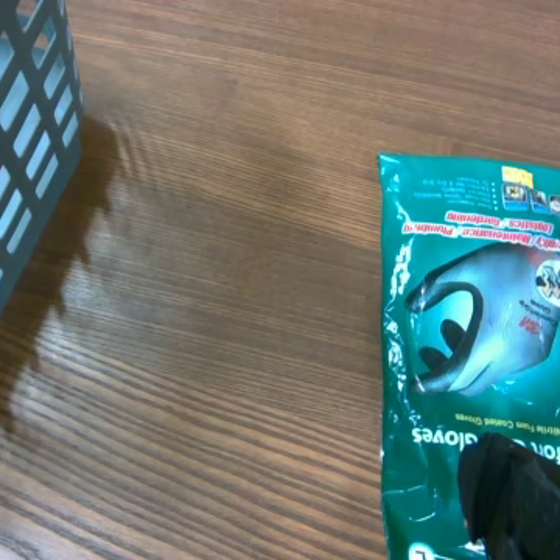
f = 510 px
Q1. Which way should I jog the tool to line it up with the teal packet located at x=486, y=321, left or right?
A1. Right

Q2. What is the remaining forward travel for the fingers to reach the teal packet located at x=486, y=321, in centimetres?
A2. 19.0 cm

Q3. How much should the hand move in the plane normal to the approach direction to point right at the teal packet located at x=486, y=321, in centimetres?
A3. 15.3 cm right; 8.1 cm down

